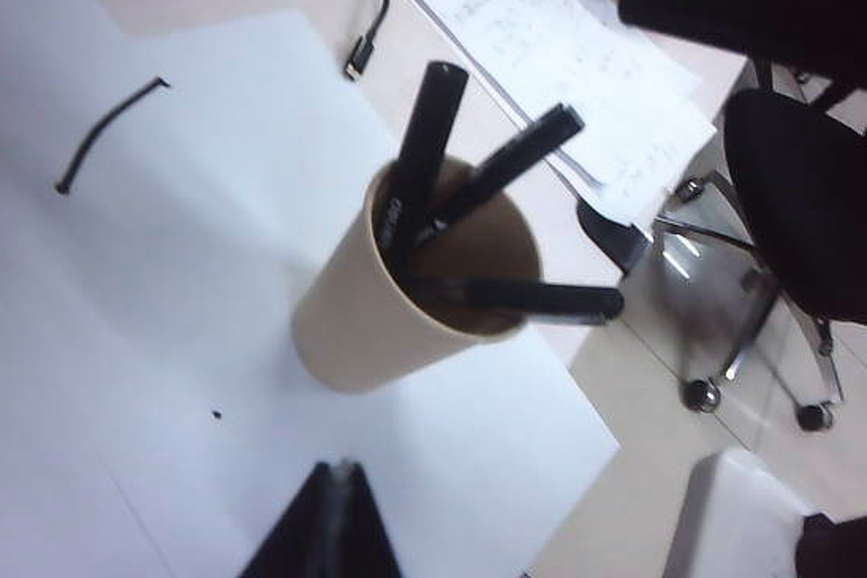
Operator: What is the distance between the camera and the paper cup seen at <369, 325>? (Unit: centimeters)
Robot: 25.6 centimetres
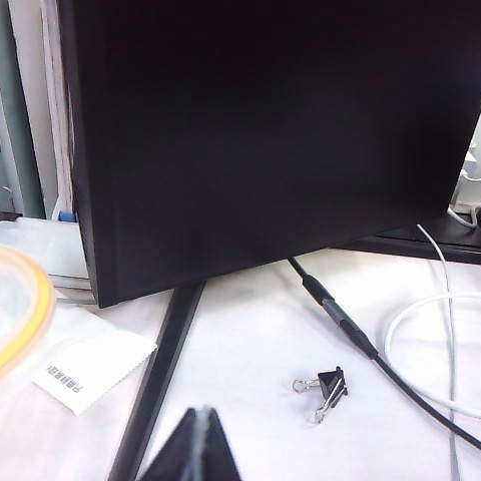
Operator: What is the distance between the camera and the black monitor seen at <280, 131>? (Unit: centimeters)
Robot: 31.1 centimetres
